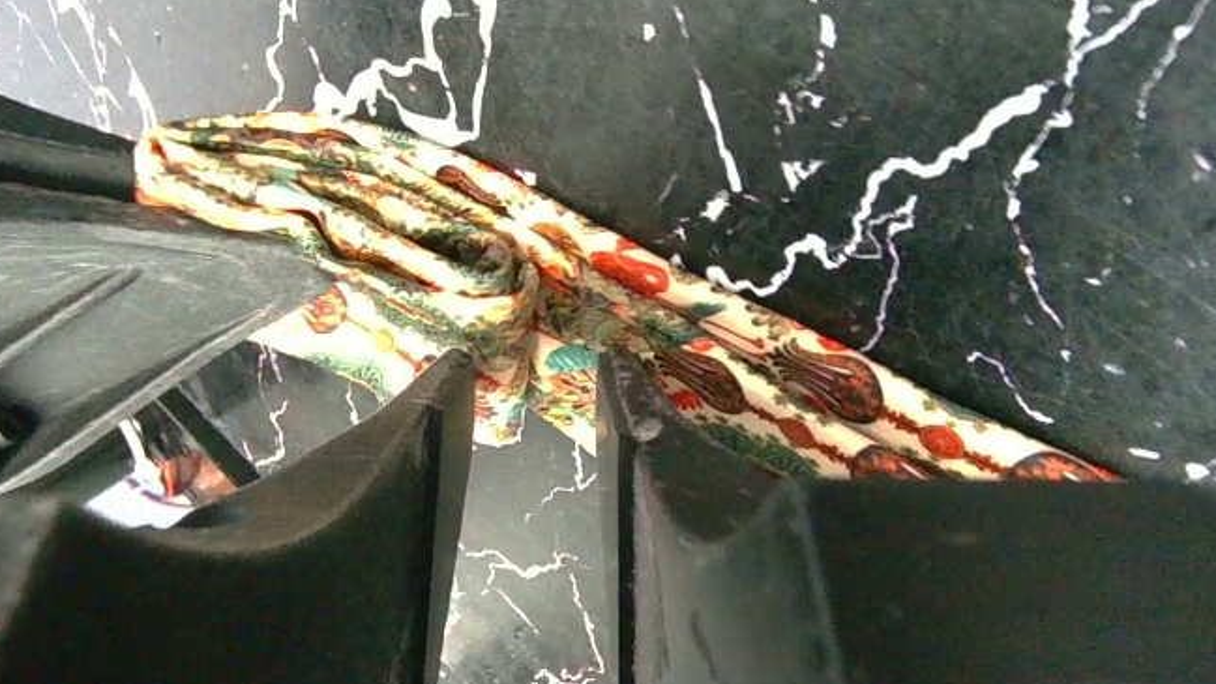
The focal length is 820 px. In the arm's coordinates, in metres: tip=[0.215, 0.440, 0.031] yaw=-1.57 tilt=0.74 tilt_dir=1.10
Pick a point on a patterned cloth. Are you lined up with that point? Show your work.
Patterned cloth: pixel (469, 267)
Going straight down, the gripper lands at: (530, 366)
Error right in the picture ≈ -0.012 m
Error up in the picture ≈ 0.018 m
Picture right, in the arm's axes = (cos(yaw), sin(yaw)) = (cos(-1.57), sin(-1.57)) = (0.001, -1.000)
Picture up, in the arm's axes = (-sin(yaw), cos(yaw)) = (1.000, 0.001)
Move = error right * picture right + error up * picture up = -0.012 * (0.001, -1.000) + 0.018 * (1.000, 0.001) = (0.018, 0.012) m
Goal = tip + move = (0.215, 0.440) + (0.018, 0.012) = (0.233, 0.452) m
Distance to move = sqrt(0.018^2 + 0.012^2) = 0.022 m
Lined up (within 0.02 m)? 0.022 >= 0.02, so no
